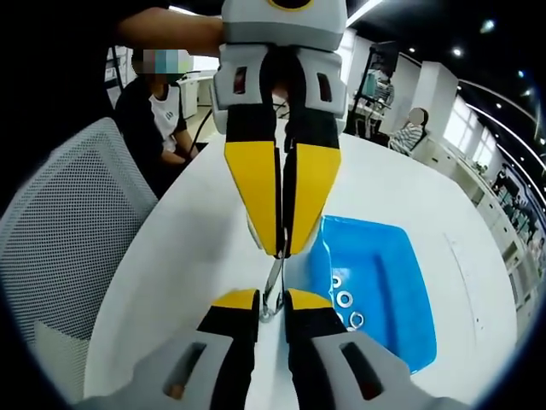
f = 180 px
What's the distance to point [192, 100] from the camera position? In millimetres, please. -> 2582mm
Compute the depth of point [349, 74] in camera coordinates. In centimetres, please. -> 284.7cm
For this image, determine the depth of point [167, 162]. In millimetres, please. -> 612mm
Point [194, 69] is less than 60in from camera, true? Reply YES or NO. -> NO
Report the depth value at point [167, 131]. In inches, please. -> 23.8in
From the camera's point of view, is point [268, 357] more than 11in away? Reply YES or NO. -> NO
